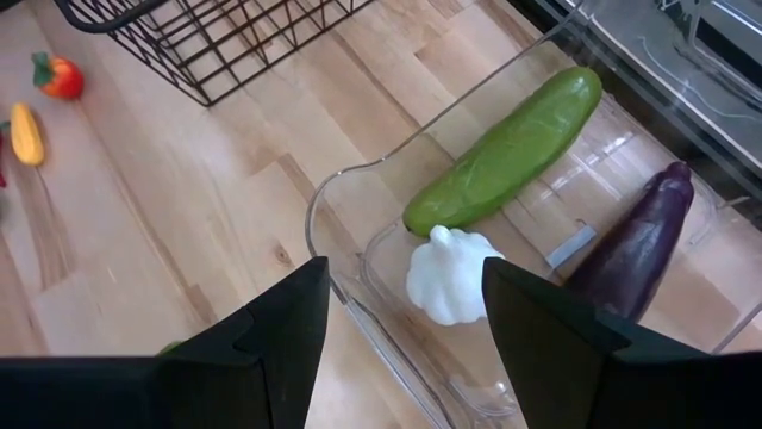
To bring the purple eggplant into the middle of the view after focusing on the green cucumber, should I tell the operator to pan left or right?
1) right
2) left
1
Were the purple eggplant dragged directly away from the gripper, would it drift right or left in this view?
1) right
2) left
1
To push the green cucumber off the nearer of the photo's left and right edges, which side of it do I poke, right or left?
1) left
2) right
1
